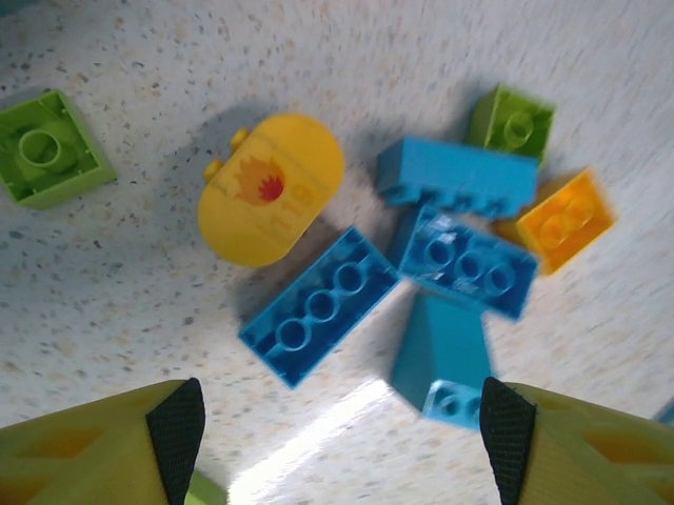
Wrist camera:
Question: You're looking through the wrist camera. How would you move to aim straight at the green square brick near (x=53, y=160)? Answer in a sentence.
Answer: In the plane perpendicular to the gripper's axis, the tool must move to align with the green square brick near (x=53, y=160) by 10.4 cm to the left and 3.6 cm up.

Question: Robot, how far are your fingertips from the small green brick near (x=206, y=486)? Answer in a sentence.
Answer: The distance from the fingertips to the small green brick near (x=206, y=486) is 11.3 cm.

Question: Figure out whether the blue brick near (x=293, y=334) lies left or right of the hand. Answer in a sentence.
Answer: Relative to the end effector, the blue brick near (x=293, y=334) falls on the left.

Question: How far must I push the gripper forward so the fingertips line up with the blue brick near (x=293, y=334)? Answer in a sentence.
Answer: Only counting the approach direction, the blue brick near (x=293, y=334) is forward of the fingertip plane by 6.5 cm.

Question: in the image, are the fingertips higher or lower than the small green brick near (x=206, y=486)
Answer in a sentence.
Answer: In the image, the fingertips appear higher than the small green brick near (x=206, y=486).

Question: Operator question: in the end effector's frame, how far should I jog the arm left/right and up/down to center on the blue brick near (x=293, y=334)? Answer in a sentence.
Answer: It's 2.0 cm to the left and 3.2 cm down in the gripper's frame.

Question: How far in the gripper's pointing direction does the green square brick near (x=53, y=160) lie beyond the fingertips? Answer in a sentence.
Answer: Along where the gripper points, the separation between its tips and the green square brick near (x=53, y=160) is 7.4 cm.

